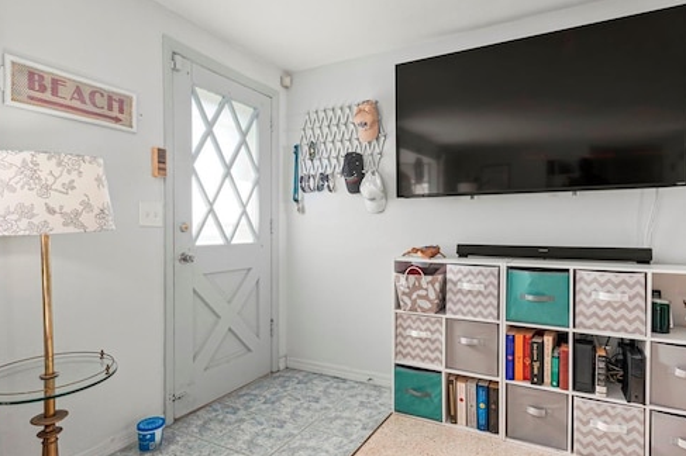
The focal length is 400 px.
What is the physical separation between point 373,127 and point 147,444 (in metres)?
2.23

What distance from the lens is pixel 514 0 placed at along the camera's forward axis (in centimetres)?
212

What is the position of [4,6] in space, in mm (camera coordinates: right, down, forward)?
(-1346, -888, 1680)

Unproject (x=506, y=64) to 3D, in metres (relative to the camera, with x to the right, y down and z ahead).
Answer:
(0.91, -0.91, 2.15)

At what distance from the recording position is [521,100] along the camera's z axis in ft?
6.94

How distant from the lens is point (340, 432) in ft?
7.14

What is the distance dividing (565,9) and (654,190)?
44.6 inches

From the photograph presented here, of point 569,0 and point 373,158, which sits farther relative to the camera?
point 373,158

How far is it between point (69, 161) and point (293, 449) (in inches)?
64.3

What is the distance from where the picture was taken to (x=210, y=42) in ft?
8.38

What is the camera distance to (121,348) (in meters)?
2.08

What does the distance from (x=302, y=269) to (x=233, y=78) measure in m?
1.46

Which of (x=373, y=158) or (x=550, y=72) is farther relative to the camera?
(x=373, y=158)

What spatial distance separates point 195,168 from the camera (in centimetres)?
248

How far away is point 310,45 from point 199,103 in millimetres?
841

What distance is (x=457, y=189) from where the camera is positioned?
2.33 meters

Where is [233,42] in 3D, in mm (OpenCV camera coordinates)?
(-722, -1232, 2692)

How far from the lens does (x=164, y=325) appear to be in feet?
7.50

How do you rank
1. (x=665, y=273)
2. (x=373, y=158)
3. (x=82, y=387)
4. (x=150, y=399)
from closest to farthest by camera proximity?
1. (x=82, y=387)
2. (x=665, y=273)
3. (x=150, y=399)
4. (x=373, y=158)

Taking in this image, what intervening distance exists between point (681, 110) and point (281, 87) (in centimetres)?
254

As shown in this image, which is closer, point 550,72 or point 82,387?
point 82,387

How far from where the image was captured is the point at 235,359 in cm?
276

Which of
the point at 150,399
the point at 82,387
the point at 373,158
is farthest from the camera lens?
the point at 373,158
